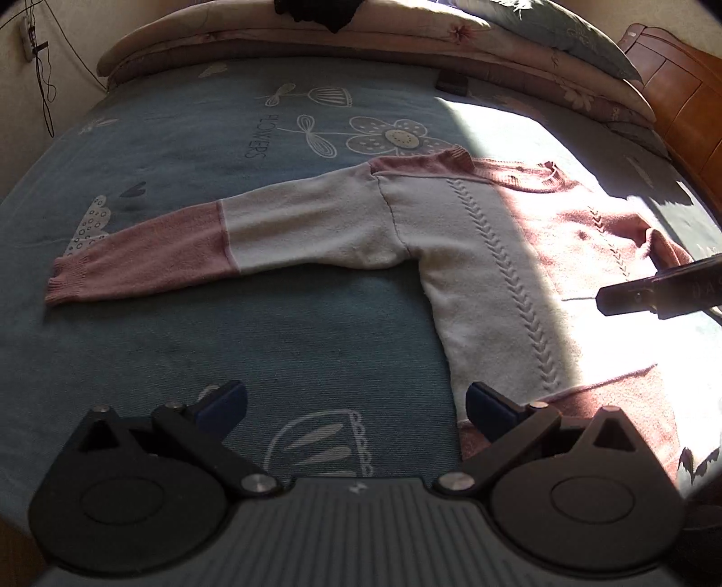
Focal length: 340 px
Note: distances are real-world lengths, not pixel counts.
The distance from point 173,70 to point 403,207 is 84 cm.
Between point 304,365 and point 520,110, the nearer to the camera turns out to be point 304,365.
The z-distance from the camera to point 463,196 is 40 cm.
